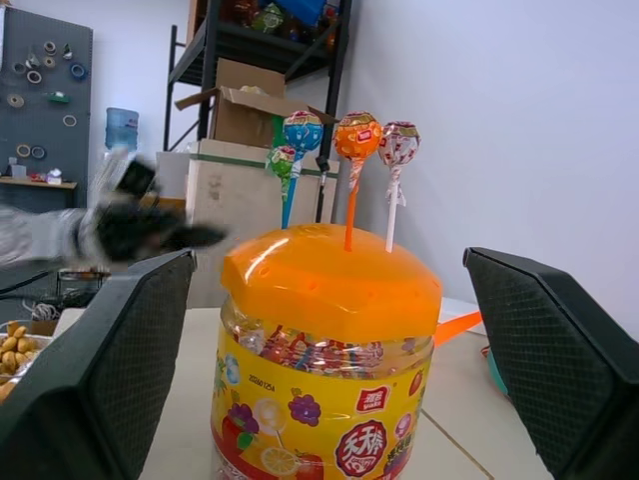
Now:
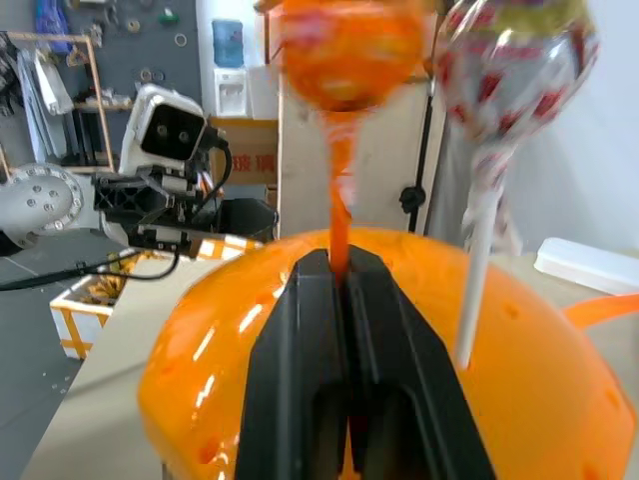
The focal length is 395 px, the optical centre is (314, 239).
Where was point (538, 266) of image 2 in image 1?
hidden
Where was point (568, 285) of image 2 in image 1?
hidden
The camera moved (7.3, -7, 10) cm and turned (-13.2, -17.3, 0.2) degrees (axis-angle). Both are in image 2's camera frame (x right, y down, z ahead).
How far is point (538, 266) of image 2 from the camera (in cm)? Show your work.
Match in image 1: hidden, so can't triangulate
Depth by eye ≈ 64.9 cm
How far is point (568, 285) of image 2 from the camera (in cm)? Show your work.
Match in image 1: hidden, so can't triangulate
Depth by eye ≈ 62.0 cm
